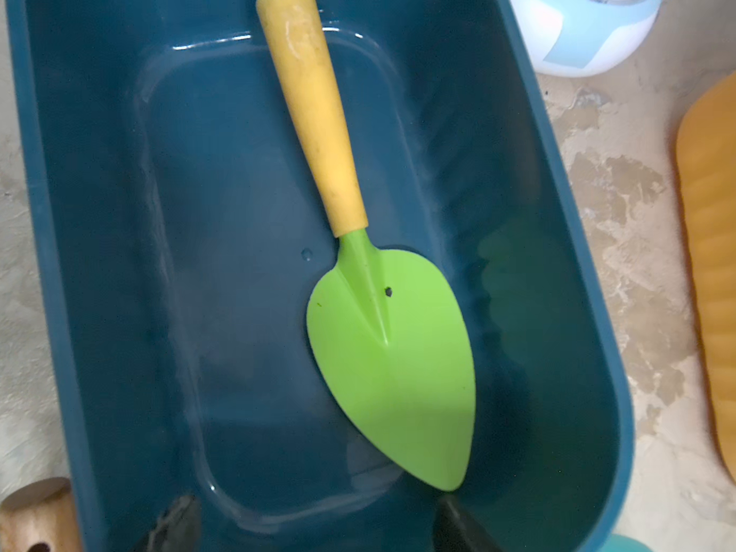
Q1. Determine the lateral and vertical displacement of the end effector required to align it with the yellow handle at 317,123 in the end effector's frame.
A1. Go 0.3 cm left and 8.6 cm up.

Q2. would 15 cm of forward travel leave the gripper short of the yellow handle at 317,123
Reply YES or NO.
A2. NO

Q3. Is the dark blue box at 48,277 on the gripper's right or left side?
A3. Left, that's it.

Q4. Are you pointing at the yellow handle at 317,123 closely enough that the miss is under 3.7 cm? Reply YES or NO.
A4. NO

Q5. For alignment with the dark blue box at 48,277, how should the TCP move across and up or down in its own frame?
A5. Shift 7.7 cm left and 5.1 cm up.

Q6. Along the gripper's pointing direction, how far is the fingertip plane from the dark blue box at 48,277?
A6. It's 3.0 cm.

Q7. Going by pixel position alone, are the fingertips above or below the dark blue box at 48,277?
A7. The fingertips appear below the dark blue box at 48,277 in the photo.

